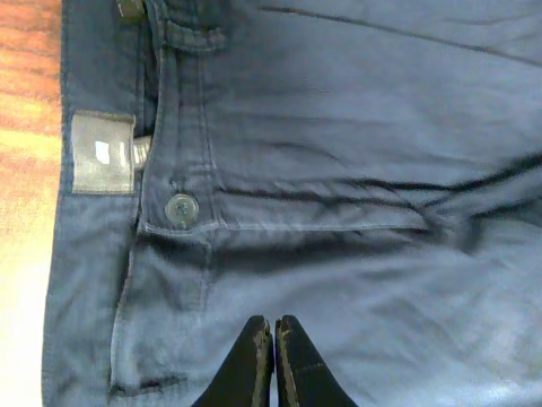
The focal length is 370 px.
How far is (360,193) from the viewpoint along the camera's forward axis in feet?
0.819

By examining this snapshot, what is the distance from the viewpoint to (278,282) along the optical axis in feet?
0.757

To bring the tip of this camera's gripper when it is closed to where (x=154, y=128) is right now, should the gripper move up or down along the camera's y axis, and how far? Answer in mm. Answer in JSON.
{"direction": "up", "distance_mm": 75}

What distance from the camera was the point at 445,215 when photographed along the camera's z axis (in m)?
0.275

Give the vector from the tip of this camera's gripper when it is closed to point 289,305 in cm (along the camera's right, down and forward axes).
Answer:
(1.2, 3.2, 13.9)

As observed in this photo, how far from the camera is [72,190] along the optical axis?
191 mm

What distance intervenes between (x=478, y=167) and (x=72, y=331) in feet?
0.978

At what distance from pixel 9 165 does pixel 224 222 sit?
112 millimetres

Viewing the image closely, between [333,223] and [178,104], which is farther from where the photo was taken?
[333,223]

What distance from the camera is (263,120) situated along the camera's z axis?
0.227 metres

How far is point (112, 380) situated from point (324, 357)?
0.433ft

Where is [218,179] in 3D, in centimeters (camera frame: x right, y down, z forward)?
(-3.1, -1.4, 21.7)

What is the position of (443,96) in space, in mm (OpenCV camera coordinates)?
(127, -79, 269)

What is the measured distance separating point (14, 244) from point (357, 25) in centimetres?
23.8

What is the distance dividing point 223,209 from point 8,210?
0.356 feet

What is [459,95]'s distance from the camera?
273 mm

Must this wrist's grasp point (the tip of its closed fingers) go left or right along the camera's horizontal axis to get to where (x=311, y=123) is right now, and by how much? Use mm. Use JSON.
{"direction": "right", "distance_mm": 26}

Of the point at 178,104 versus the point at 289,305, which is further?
the point at 289,305

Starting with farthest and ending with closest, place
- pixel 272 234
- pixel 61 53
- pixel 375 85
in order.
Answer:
pixel 375 85 → pixel 272 234 → pixel 61 53

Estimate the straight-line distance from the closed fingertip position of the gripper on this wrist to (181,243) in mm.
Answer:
127

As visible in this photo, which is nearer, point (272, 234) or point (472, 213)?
point (272, 234)

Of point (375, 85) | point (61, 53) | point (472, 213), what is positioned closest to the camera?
point (61, 53)

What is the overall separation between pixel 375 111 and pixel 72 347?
233 millimetres

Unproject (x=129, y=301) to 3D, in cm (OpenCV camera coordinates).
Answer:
(-7.9, 5.4, 20.3)

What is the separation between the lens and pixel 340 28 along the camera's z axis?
23.6cm

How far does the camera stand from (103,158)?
194 millimetres

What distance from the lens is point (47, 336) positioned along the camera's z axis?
192 millimetres
